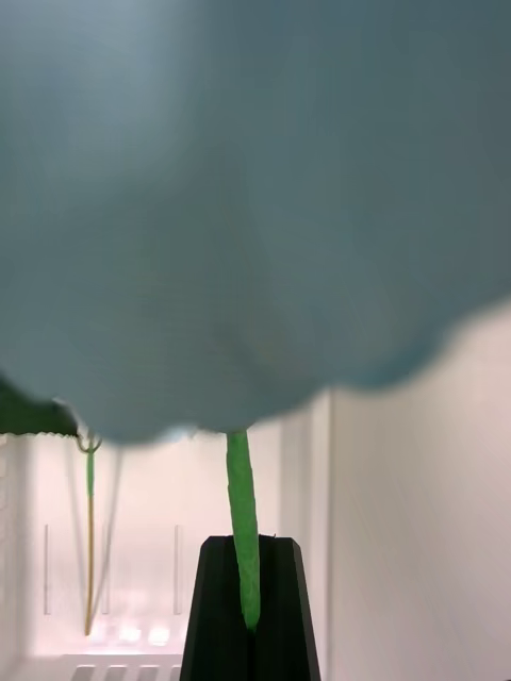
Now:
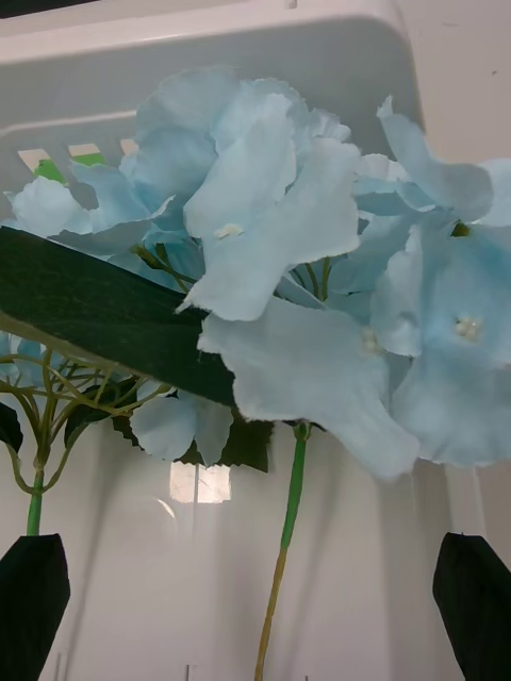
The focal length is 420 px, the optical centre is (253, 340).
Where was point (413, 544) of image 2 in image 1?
[297, 463]
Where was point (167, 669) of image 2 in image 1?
[165, 529]
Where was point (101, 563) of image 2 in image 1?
[121, 480]
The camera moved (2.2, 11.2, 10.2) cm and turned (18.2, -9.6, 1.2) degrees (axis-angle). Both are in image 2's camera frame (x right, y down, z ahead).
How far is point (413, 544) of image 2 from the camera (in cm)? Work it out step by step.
In image 1: (297, 463)
Lens distortion: small
With the camera's turn undone = (297, 463) rotated by (-18.2, 9.6, -1.2) degrees = (389, 635)
Disparity in y = 635 - 544 = 91 px
Pixels from centre = 635 - 340 = 295 px
Depth = (focal length * move down - pixels from centre * move ahead) / disparity = (420 * 11.2 - 295 * 10.2) / 91 = (4704 - 3009) / 91 = 1695 / 91 = 18.6 cm
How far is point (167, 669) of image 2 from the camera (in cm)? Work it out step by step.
In image 1: (165, 529)
Lens distortion: too large to triangulate
Depth by eye: about 17.9 cm
